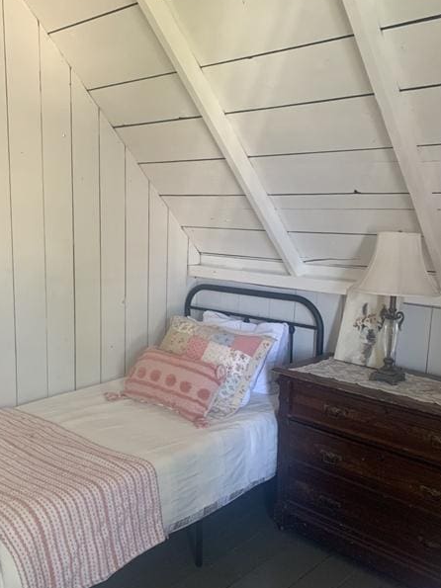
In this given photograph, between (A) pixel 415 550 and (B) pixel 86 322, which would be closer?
(A) pixel 415 550

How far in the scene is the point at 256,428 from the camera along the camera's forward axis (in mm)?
2330

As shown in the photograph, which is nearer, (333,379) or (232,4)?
(232,4)

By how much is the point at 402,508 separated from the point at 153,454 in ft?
3.03

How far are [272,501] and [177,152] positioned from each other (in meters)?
1.69

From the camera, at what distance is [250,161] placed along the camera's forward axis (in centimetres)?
232

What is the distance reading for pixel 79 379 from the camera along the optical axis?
2716 mm

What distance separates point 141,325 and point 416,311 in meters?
1.38

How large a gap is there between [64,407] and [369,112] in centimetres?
169

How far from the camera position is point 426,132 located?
1.79 metres

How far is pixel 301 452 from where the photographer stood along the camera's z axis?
7.62 feet

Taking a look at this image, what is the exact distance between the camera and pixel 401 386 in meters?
2.16

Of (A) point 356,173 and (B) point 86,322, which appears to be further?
(B) point 86,322

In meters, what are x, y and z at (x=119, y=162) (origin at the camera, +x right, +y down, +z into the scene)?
(-0.49, -0.64, 2.75)

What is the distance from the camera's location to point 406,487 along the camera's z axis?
2012mm

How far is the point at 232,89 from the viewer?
2.06m

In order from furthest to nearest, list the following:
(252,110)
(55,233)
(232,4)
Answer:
(55,233)
(252,110)
(232,4)

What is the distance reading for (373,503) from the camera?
2.11m

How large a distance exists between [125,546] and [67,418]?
0.69 m

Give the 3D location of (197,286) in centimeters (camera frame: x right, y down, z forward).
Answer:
(-13, -4, 315)

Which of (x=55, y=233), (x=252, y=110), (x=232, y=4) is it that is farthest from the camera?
(x=55, y=233)

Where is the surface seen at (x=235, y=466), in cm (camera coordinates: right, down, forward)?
(6, 69, 222)

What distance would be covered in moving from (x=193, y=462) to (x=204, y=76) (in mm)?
1400
